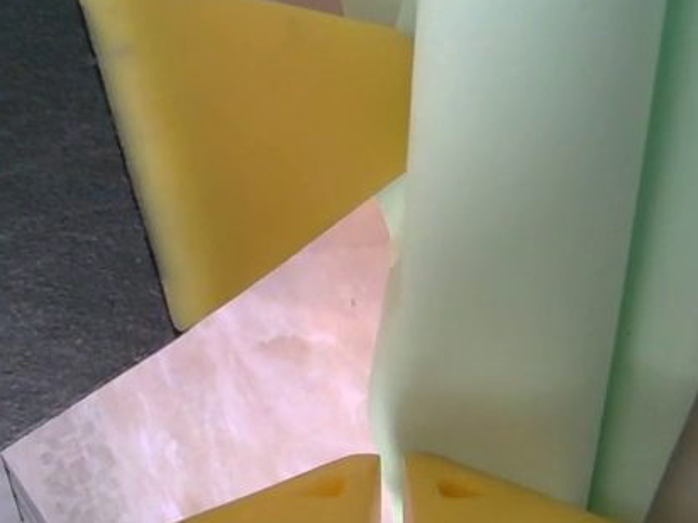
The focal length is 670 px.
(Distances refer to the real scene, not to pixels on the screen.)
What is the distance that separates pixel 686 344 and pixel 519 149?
2.6 centimetres

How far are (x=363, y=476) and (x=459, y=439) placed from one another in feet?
0.044

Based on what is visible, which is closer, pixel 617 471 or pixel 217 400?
pixel 617 471

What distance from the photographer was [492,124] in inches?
2.77

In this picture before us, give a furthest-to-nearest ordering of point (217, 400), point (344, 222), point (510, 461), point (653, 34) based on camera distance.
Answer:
point (217, 400)
point (344, 222)
point (510, 461)
point (653, 34)

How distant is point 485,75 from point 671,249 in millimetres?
26

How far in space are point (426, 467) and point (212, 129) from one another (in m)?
0.049

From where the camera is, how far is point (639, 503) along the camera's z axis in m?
0.076

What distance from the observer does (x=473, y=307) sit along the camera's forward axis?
0.257 ft

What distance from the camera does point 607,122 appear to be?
0.064 metres

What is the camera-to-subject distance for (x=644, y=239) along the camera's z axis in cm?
6.7

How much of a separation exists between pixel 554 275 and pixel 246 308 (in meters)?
0.085

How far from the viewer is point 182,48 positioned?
0.062m

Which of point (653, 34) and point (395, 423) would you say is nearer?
point (653, 34)

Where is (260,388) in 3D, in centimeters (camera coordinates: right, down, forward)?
(-1.9, 2.8, 14.9)

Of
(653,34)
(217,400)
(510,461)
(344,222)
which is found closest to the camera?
(653,34)

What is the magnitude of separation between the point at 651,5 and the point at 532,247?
0.027m

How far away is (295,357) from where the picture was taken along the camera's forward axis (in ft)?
0.433

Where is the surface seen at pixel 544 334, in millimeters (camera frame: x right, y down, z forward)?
(22, 8, 75)

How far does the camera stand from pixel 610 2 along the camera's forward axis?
0.060m

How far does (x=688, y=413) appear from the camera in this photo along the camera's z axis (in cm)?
6.7

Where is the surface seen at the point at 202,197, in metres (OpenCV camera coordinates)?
(-0.014, -0.006, 0.065)

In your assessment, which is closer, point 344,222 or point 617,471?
point 617,471
